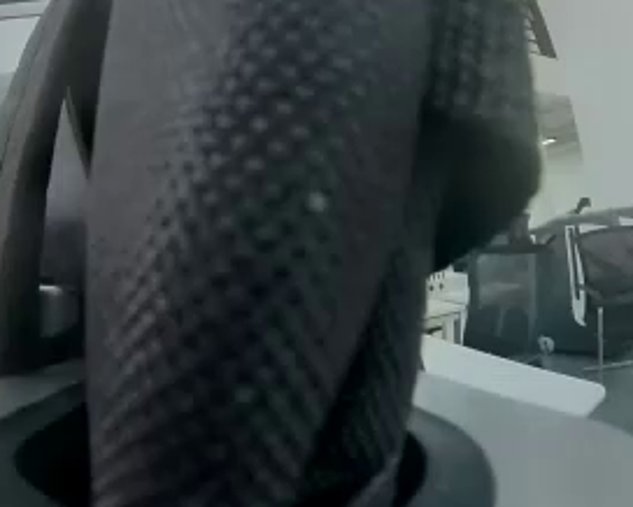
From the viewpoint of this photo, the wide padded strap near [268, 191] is 48 millimetres away.
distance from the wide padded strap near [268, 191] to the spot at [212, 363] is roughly 26 millimetres
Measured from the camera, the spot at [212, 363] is 49 millimetres away.
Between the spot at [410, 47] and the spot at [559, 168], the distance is 5323 millimetres.
